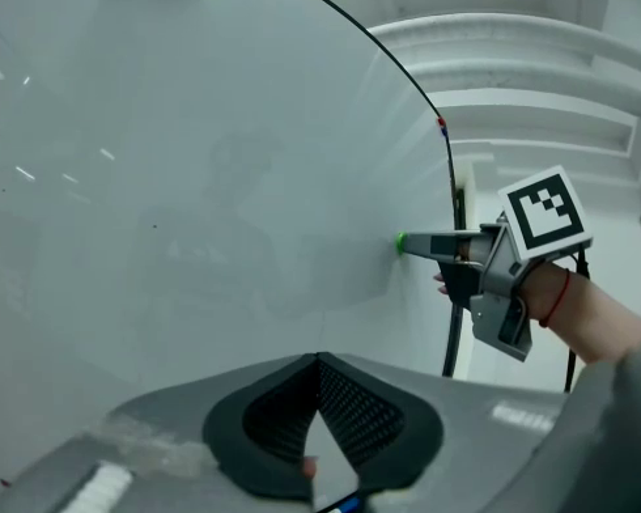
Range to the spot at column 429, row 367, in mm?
Roughly 334mm.

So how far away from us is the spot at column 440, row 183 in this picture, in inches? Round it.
Roughly 15in.

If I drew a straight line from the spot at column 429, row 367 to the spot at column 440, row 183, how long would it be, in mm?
Roughly 386mm.

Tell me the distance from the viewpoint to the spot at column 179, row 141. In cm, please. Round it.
Roughly 11cm.

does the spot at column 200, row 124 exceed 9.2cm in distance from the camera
Yes.

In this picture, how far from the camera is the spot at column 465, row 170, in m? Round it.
Roughly 0.75m.

